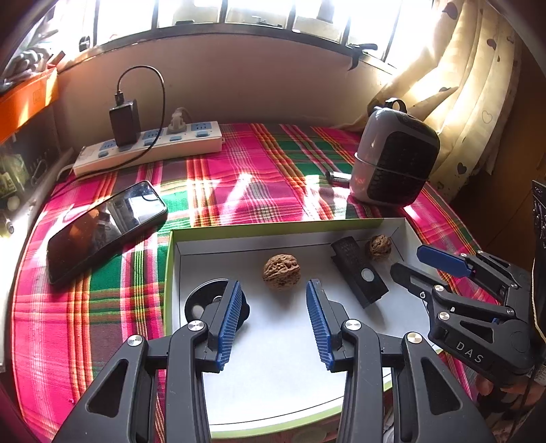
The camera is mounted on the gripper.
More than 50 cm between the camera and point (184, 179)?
no
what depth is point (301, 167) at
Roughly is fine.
Estimated at 30 cm.
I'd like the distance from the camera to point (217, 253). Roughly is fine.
18 cm from the camera.
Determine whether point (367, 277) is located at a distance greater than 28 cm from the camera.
no
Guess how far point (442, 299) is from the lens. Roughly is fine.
9 cm from the camera.
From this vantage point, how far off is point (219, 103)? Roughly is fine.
The camera is 37 cm from point (219, 103).
